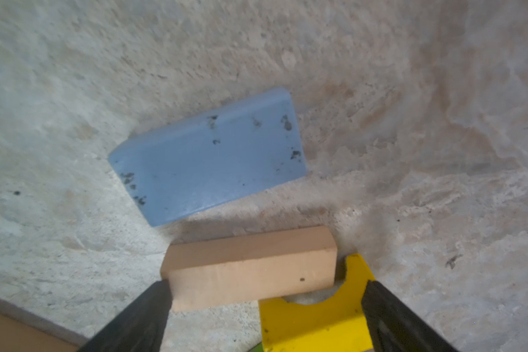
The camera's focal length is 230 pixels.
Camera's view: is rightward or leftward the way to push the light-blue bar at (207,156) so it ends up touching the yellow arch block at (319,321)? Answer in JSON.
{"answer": "rightward"}
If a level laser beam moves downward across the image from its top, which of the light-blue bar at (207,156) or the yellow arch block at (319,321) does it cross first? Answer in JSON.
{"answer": "the light-blue bar"}
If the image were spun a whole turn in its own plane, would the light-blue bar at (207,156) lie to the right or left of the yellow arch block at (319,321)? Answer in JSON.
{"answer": "left"}
